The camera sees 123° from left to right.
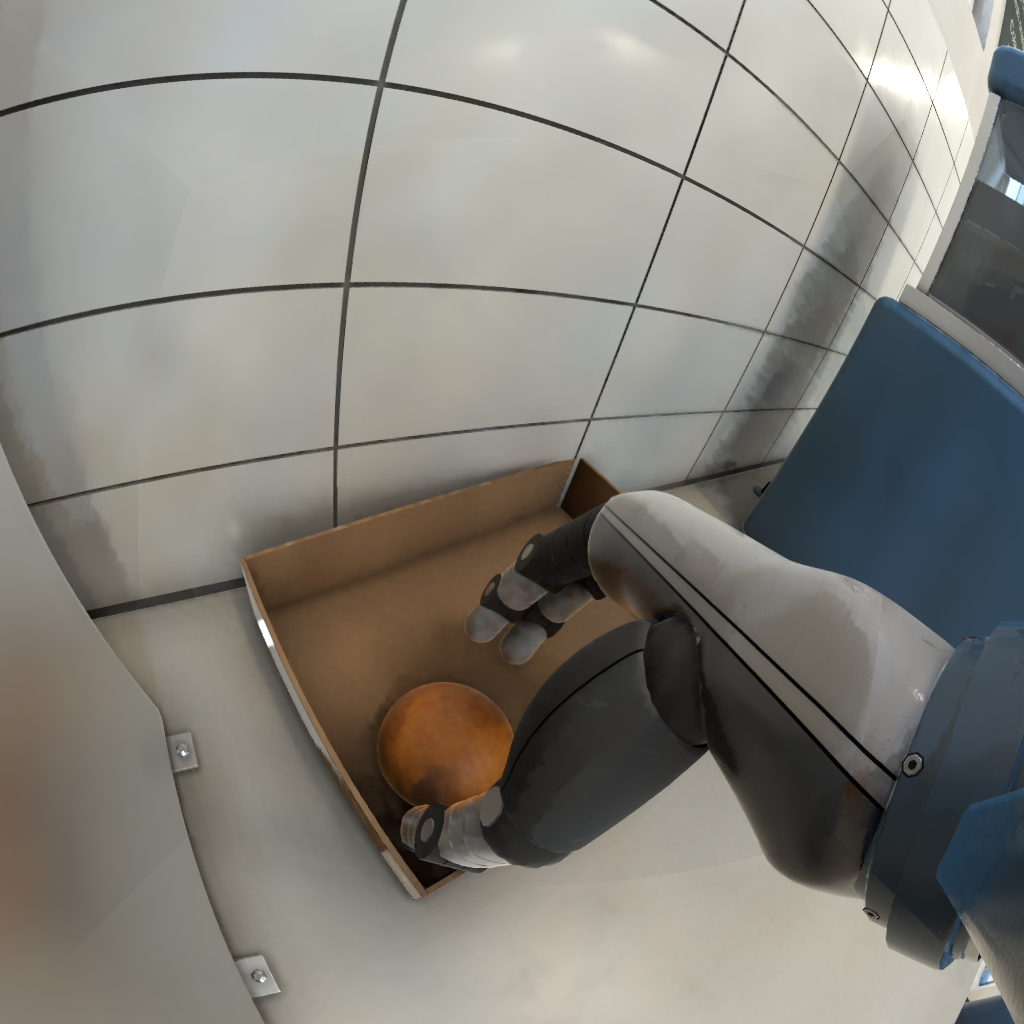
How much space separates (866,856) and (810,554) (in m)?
0.439

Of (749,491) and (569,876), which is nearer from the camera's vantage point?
(569,876)

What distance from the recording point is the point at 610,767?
94 millimetres

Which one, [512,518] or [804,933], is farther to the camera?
[512,518]

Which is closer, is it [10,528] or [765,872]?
[10,528]

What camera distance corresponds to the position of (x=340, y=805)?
210 mm

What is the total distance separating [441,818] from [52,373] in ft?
0.842

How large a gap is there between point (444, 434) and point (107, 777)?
26.8 centimetres

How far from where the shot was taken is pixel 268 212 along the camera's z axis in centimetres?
15.9

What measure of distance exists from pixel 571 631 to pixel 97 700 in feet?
0.963

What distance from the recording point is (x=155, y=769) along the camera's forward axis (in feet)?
0.520

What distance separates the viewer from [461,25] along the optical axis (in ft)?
0.429

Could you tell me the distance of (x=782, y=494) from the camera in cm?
43.3

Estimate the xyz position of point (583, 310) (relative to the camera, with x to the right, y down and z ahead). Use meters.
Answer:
(0.047, -0.131, 0.290)

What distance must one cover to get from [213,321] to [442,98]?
147 mm

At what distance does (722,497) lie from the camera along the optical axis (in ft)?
1.761

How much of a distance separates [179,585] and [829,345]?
74.4cm

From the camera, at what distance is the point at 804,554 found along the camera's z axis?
42.0cm

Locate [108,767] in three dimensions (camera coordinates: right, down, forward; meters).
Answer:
(-0.147, 0.093, 0.111)

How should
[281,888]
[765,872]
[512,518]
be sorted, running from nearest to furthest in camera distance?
[281,888] < [765,872] < [512,518]

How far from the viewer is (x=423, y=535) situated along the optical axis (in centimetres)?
33.6

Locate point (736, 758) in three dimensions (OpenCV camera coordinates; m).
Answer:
(0.042, 0.046, 0.074)

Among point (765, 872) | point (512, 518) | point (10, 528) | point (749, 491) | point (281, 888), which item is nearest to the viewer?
point (10, 528)
